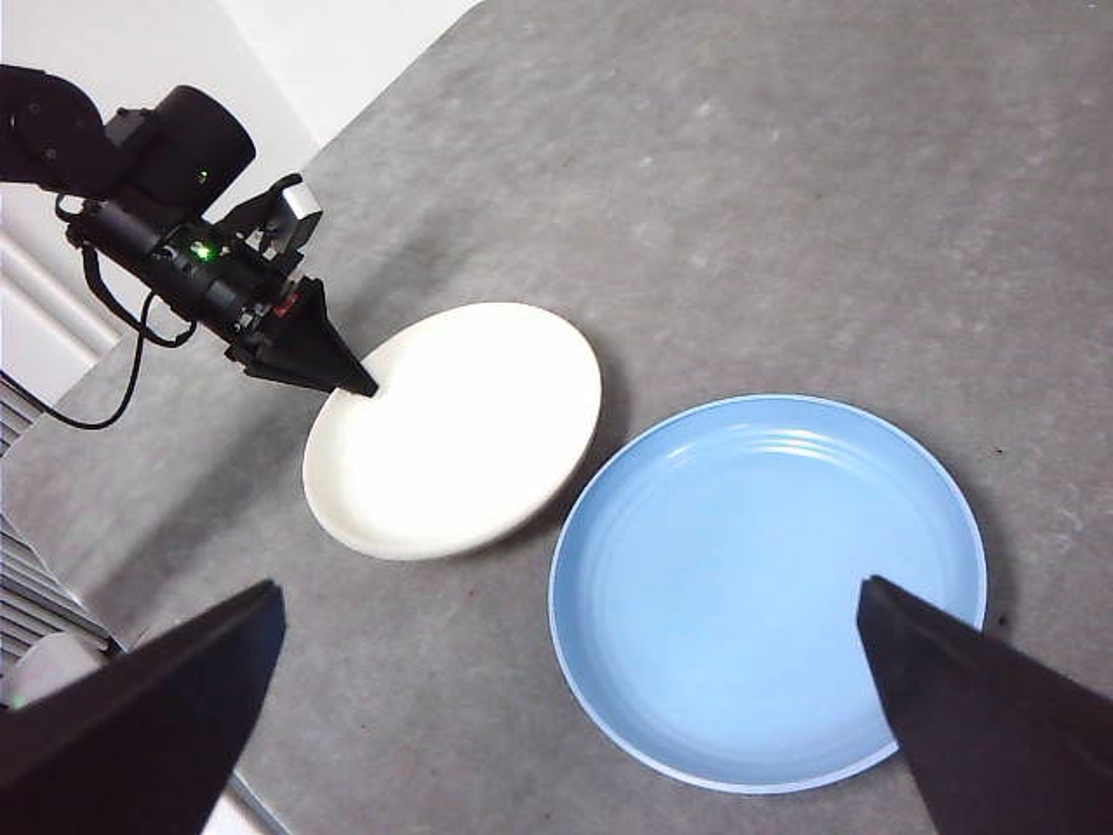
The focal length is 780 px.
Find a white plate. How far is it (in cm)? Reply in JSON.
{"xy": [426, 468], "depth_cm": 49.3}
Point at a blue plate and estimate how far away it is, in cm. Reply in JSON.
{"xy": [720, 547], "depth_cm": 39.4}
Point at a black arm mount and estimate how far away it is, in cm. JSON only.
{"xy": [148, 169], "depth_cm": 44.4}
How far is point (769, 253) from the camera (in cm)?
51.5
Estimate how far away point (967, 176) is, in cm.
49.5
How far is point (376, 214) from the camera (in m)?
0.725
